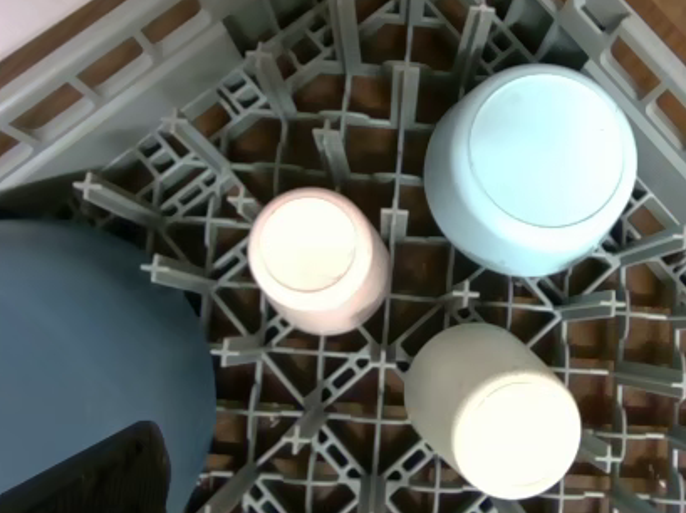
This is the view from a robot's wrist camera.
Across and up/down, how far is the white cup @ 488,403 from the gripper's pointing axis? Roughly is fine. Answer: It's 25 mm to the right and 74 mm down in the gripper's frame.
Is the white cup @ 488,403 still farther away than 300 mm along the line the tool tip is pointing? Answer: no
